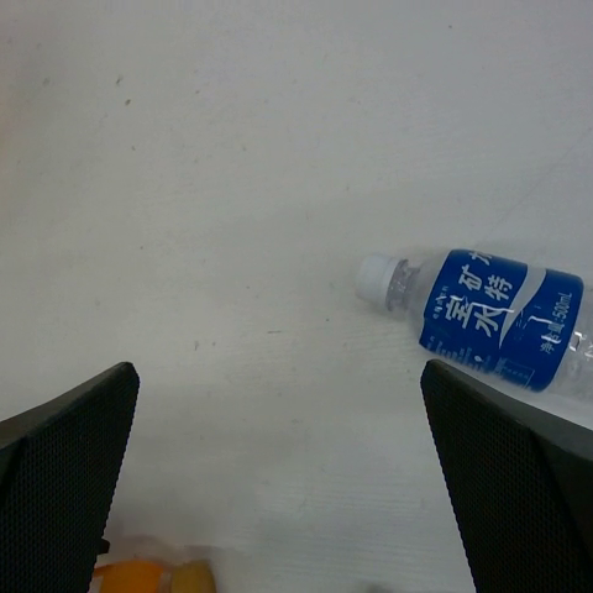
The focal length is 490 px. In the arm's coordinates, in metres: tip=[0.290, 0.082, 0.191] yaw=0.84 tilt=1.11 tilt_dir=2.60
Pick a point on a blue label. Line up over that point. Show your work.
Blue label: pixel (509, 321)
Going straight down, the gripper lands at: (382, 384)
Error right in the image: about 0.074 m
Error up in the image: about 0.026 m
Image right, in the arm's axes = (cos(yaw), sin(yaw)) = (cos(0.84), sin(0.84)) = (0.667, 0.745)
Image up, in the arm's axes = (-sin(yaw), cos(yaw)) = (-0.745, 0.667)
Move = error right * image right + error up * image up = 0.074 * (0.667, 0.745) + 0.026 * (-0.745, 0.667) = (0.030, 0.072) m
Target = tip + move = (0.290, 0.082) + (0.030, 0.072) = (0.320, 0.154) m
Length of the move = sqrt(0.030^2 + 0.072^2) = 0.078 m
Lined up already (within 0.02 m)? 0.078 >= 0.02, so no
